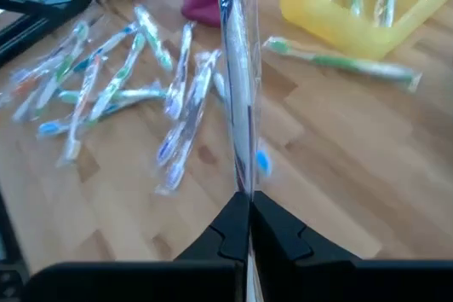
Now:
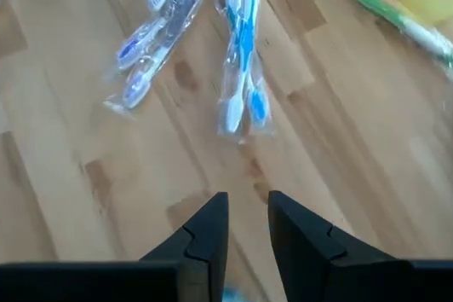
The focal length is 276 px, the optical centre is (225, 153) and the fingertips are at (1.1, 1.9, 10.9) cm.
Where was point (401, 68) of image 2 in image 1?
[369, 98]
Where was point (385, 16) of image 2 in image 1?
[340, 67]
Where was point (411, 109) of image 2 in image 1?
[388, 125]
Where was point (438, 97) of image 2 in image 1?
[408, 109]
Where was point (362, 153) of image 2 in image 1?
[358, 170]
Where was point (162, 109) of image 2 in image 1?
[195, 183]
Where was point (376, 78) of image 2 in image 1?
[351, 112]
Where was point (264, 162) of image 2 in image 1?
[278, 198]
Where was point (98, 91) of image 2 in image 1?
[149, 185]
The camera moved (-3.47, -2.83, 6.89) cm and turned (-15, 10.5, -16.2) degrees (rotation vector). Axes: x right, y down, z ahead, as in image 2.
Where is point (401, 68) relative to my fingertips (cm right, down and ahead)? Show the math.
Match in image 1: (369, 98)
Lens distortion: small
With the camera's turn undone = (369, 98) rotated by (15, -10.5, 16.2) degrees = (337, 62)
Disparity in x = 337 - 401 = -64 px
Pixels from centre = 337 - 225 = 112 px
Depth = (focal length * move right - pixels from centre * move ahead) / disparity = (276 * (-3.47) - 112 * 6.89) / (-64) = (-957.72 - 771.68) / (-64) = -1729.4 / (-64) = 27.0 cm
Right of the camera: about 17.4 cm
Down from the camera: about -8.4 cm
From the fingertips = (right, down, depth) - fingertips = (17.4, -8.4, 27.0) - (1.1, 1.9, 10.9) = (16.3, -10.3, 16.1) cm
Is that point where the fingertips would close? no
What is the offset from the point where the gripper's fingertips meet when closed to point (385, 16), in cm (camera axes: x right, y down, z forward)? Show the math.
Match in image 1: (340, 67)
Lens distortion: small
With the camera's turn undone = (340, 67) rotated by (15, -10.5, 16.2) degrees = (323, 21)
Disparity in x = 323 - 385 = -62 px
Pixels from centre = 323 - 225 = 98 px
Depth = (focal length * move right - pixels from centre * move ahead) / disparity = (276 * (-3.47) - 98 * 6.89) / (-62) = (-957.72 - 675.22) / (-62) = -1632.94 / (-62) = 26.3 cm
Right of the camera: about 15.4 cm
Down from the camera: about -13.2 cm
From the fingertips = (right, down, depth) - fingertips = (15.4, -13.2, 26.3) - (1.1, 1.9, 10.9) = (14.3, -15.1, 15.4) cm
Is that point where the fingertips would close? no
